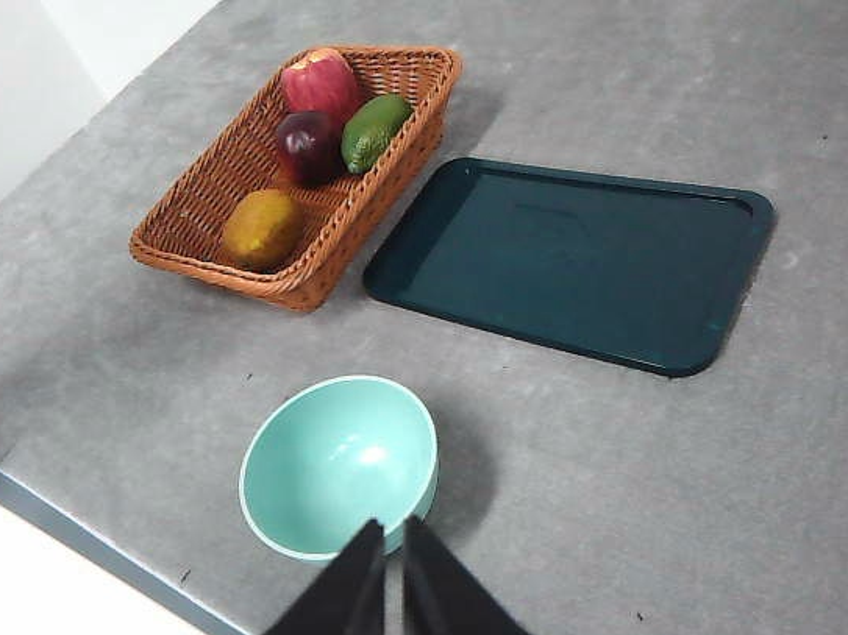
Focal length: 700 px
Q: Reply with right or left: which side of the wicker basket near (175, 237) is the green fruit near (375, 124) on in the image?
A: right
Q: Which horizontal direction does the red apple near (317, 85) take toward the wicker basket near (175, 237) in this image, right or left?
A: left
Q: With respect to the green fruit near (375, 124), does the wicker basket near (175, 237) appear down or up in the frame?
A: down
Q: If the robot picked up the red apple and carried it over to the wicker basket near (175, 237), would it move up or down in the image?
A: down
